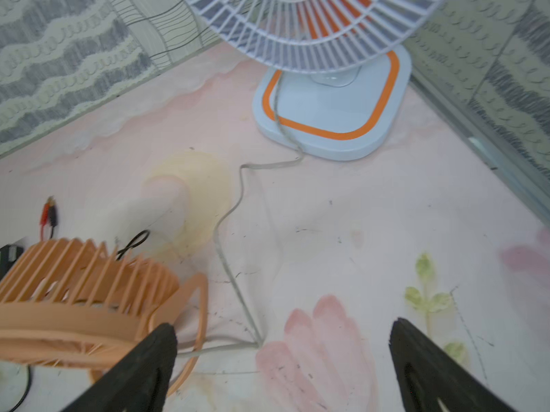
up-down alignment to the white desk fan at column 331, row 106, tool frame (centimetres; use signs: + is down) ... -6
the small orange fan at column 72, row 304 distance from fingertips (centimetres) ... 16
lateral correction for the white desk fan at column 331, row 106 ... right
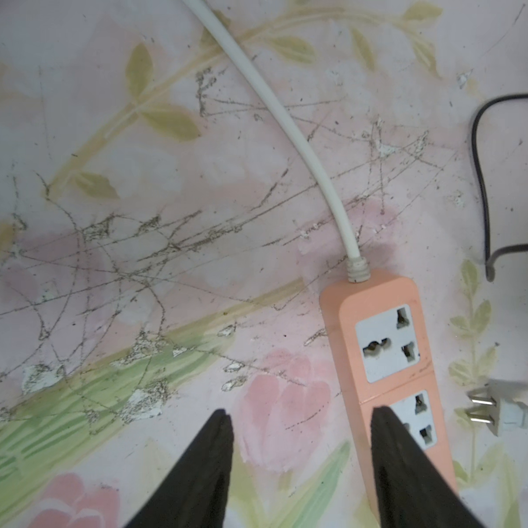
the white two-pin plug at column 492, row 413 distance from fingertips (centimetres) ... 19
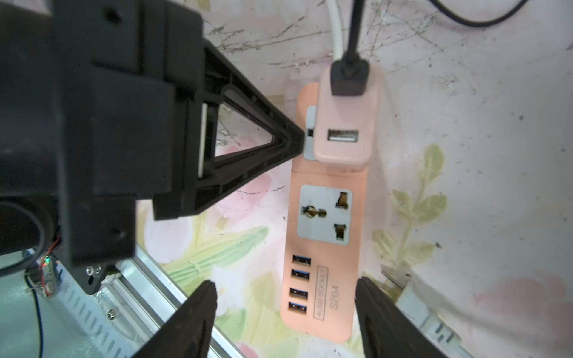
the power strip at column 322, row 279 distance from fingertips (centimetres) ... 5
